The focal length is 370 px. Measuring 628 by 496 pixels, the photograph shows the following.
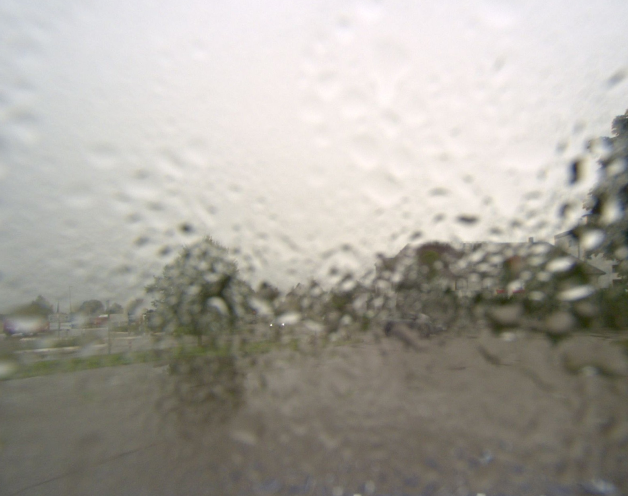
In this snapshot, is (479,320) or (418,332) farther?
(479,320)

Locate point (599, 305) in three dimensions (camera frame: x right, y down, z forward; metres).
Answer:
(23.24, 4.53, 26.86)

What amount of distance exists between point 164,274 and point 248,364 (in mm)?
8910

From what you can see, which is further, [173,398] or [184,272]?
[184,272]

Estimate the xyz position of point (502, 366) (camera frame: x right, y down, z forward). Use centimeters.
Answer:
(512, 317, 901)

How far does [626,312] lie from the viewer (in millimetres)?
25927

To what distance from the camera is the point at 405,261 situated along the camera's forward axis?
55.9 meters

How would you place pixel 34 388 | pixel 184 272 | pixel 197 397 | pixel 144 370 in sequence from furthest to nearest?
pixel 184 272 > pixel 144 370 > pixel 34 388 > pixel 197 397

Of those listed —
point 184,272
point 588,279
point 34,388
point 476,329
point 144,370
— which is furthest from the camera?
point 588,279

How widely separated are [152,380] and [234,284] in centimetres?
958

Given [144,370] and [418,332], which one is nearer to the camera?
[144,370]

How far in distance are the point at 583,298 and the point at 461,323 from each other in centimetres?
992

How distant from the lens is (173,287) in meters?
17.6

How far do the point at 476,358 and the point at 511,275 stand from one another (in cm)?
4802

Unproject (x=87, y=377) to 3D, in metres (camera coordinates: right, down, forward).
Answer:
(-5.87, 3.45, 9.94)

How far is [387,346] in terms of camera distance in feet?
51.9

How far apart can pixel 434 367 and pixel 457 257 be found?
49.0m

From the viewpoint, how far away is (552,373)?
25.2 ft

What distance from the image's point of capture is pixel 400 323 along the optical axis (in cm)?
2250

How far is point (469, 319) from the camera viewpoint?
31.0 meters

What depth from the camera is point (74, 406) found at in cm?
682

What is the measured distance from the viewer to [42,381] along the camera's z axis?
32.2 ft

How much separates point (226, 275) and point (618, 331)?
98.2 feet
